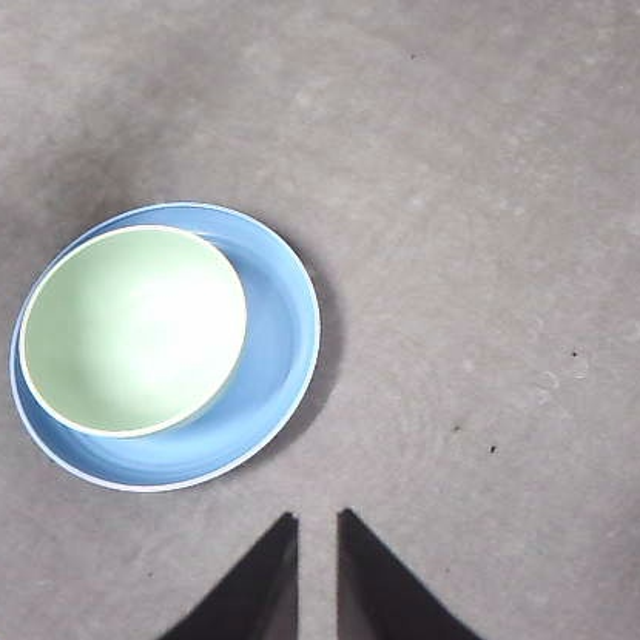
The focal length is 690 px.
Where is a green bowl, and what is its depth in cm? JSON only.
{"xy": [136, 323], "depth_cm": 46.1}
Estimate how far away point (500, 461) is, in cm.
41.9
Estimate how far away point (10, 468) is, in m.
0.448
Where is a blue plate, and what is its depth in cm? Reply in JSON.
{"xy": [190, 454], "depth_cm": 42.9}
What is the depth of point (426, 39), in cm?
54.7
